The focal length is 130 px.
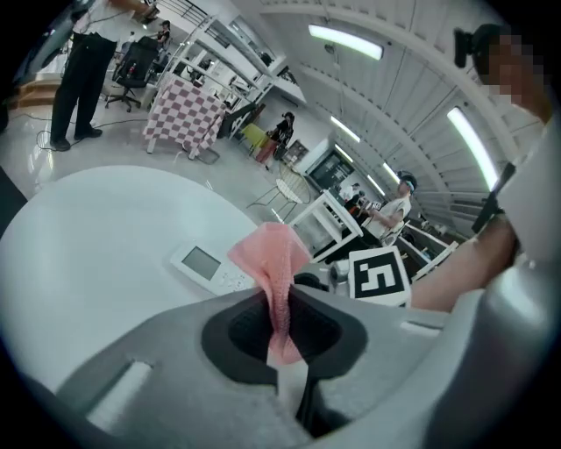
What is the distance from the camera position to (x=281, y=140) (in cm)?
308.2

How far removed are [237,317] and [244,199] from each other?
180.7 cm

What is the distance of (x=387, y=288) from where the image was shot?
4.10 inches

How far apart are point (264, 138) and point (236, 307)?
12.079ft

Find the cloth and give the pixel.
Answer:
(276, 263)

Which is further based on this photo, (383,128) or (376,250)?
(383,128)

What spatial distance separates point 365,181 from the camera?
4.34 m

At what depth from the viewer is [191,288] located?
15.1cm

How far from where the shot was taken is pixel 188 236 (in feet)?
0.64

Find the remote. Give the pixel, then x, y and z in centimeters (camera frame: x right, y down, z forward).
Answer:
[205, 267], at (-11.1, 6.7, 17.5)

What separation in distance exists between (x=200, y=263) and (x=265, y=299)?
14.3 centimetres

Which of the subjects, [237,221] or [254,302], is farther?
[237,221]

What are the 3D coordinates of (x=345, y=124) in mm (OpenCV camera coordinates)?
(2203, -3294, 3635)

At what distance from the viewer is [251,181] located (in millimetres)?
2243

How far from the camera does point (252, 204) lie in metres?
1.82

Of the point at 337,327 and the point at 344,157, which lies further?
the point at 344,157

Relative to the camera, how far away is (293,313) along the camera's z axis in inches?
3.18

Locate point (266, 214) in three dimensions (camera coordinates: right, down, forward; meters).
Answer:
(-0.210, -0.109, 1.885)

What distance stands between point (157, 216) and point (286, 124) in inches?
141.50
